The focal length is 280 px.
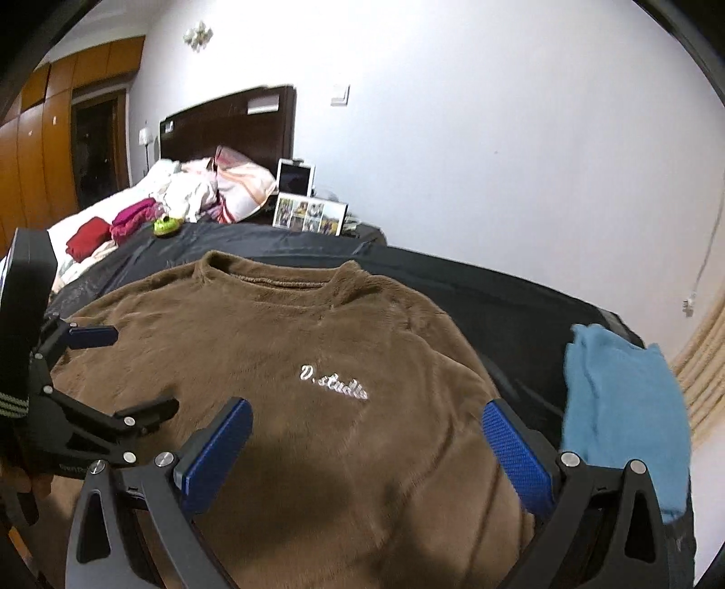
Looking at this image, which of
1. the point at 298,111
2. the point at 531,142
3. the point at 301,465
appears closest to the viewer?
the point at 301,465

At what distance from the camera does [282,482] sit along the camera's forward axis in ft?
0.581

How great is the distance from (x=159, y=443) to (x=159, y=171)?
1818 mm

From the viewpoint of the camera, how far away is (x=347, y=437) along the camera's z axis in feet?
0.700

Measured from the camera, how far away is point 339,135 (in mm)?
978

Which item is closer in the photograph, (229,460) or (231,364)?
(229,460)

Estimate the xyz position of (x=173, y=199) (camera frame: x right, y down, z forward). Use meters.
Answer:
(-0.974, -0.640, 1.084)

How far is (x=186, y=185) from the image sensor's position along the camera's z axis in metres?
1.114

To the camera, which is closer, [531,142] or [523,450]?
[523,450]

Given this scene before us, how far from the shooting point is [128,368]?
0.223m

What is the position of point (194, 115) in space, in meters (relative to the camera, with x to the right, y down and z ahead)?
(-1.153, -1.413, 1.233)

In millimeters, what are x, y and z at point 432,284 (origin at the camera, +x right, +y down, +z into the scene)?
(105, -64, 432)

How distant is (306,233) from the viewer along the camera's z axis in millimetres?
535

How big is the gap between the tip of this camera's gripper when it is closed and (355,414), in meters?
0.109

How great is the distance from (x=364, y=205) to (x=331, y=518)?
114.8 centimetres

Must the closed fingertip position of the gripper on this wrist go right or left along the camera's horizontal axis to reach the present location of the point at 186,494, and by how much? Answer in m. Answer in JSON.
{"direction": "left", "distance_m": 0.049}

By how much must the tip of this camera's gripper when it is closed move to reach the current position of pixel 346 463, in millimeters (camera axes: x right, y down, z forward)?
(-15, 69, 66)

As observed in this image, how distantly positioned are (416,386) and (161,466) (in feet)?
0.718

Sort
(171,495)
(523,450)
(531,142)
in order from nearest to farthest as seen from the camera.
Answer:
(171,495), (523,450), (531,142)

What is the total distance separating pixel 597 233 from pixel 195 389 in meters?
1.158

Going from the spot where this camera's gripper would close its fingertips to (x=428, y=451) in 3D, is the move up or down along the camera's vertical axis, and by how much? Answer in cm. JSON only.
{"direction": "down", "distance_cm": 6.0}

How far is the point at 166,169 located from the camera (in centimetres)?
118.0

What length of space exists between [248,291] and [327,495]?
25.8 centimetres

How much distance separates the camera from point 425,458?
0.193 metres

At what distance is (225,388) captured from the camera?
0.767ft

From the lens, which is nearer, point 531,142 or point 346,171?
point 531,142

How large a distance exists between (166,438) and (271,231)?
0.453m
